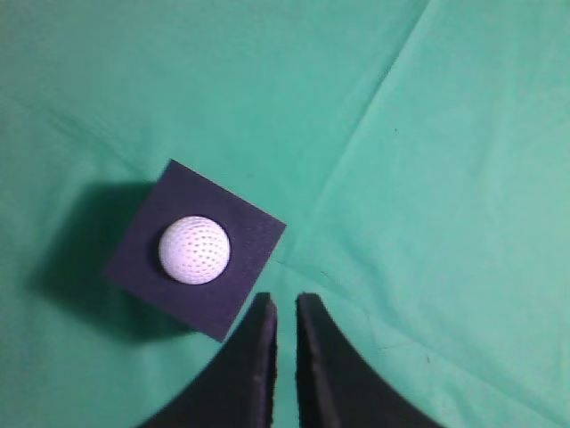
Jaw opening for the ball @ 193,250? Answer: 4.2 cm.
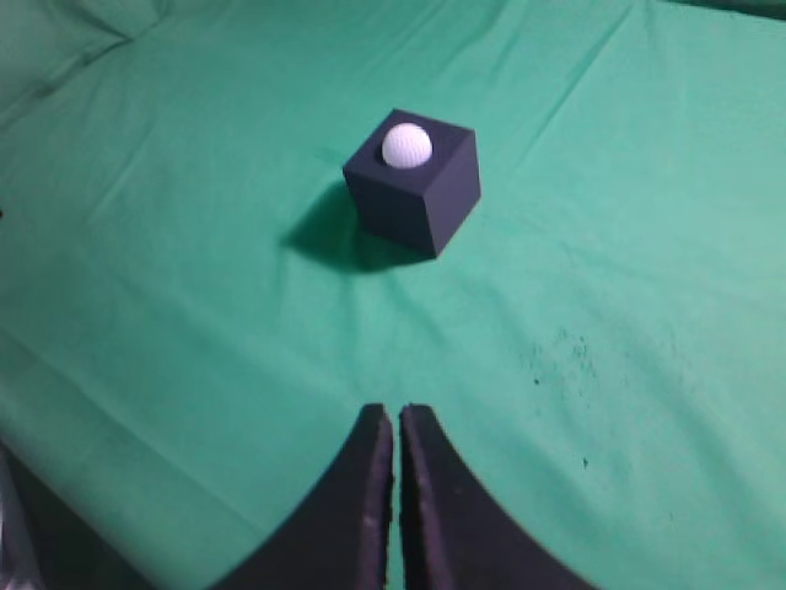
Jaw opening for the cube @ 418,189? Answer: 11.3 cm.
